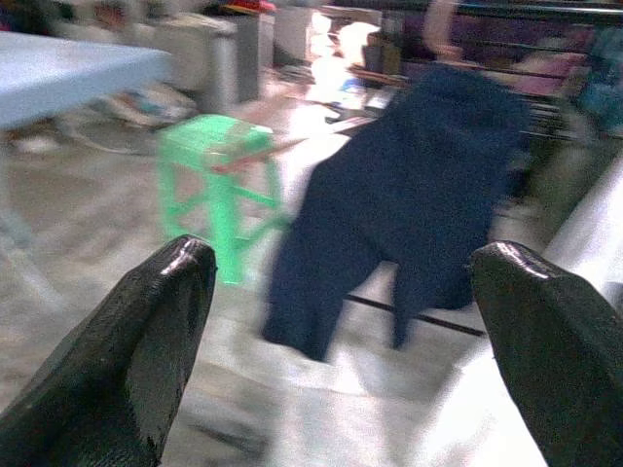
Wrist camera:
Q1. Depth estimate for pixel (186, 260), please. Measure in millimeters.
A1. I'd say 86 millimeters.

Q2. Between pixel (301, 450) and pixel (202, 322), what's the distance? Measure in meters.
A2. Straight line: 0.860 meters.

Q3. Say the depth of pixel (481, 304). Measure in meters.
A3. 0.101 meters.

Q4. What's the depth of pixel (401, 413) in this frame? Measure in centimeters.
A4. Its depth is about 90.6 centimeters.

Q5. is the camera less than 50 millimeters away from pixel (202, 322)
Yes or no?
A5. no

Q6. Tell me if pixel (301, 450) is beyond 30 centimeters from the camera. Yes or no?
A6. yes

